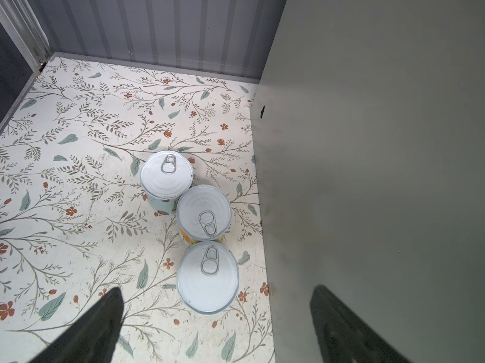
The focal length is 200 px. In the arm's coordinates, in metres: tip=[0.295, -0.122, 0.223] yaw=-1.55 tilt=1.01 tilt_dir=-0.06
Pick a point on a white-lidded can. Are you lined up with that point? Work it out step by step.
White-lidded can: pixel (208, 273)
Going straight down, the gripper lands at: (198, 307)
Offset right in the picture ≈ 0.011 m
Offset up in the picture ≈ 0.033 m
Picture right, in the arm's axes = (cos(yaw), sin(yaw)) = (cos(-1.55), sin(-1.55)) = (0.021, -1.000)
Picture up, in the arm's axes = (-sin(yaw), cos(yaw)) = (1.000, 0.021)
Move = offset right * picture right + offset up * picture up = 0.011 * (0.021, -1.000) + 0.033 * (1.000, 0.021) = (0.033, -0.010) m
Goal = tip + move = (0.295, -0.122) + (0.033, -0.010) = (0.328, -0.132) m
Length of the move = sqrt(0.033^2 + (-0.010)^2) = 0.034 m
Lined up (within 0.02 m)? 0.034 >= 0.02, so no
